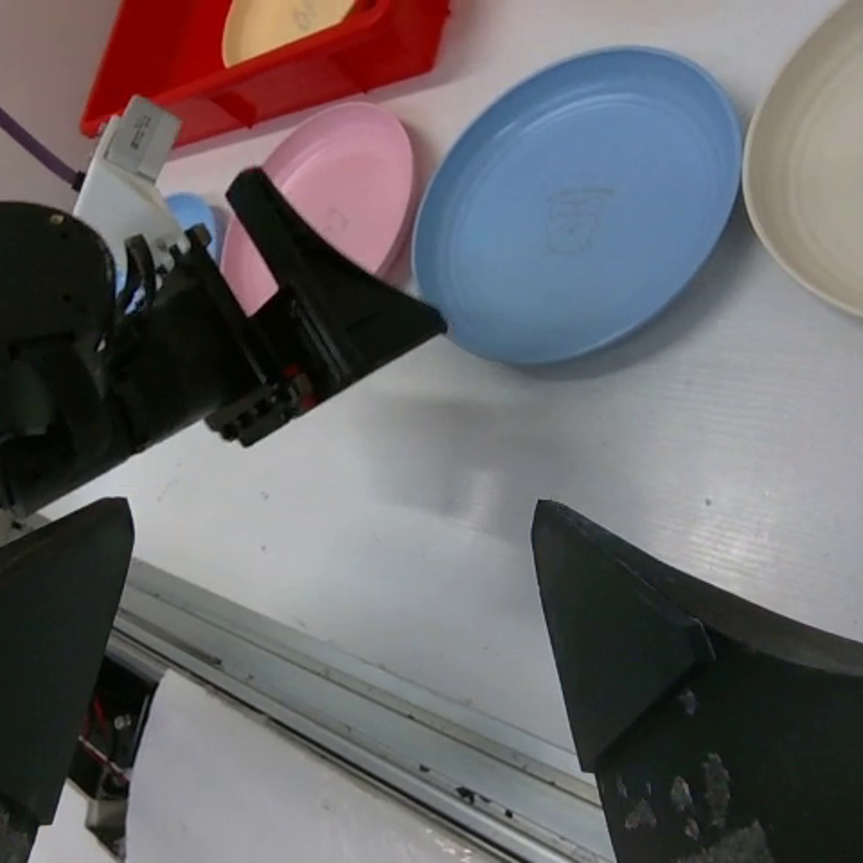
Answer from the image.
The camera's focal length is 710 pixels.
The gripper's remaining advance to be level with the blue plate at <581, 202> is 29.5 cm.
In the left-right direction, the blue plate at <581, 202> is displaced from the claw by 14.0 cm right.
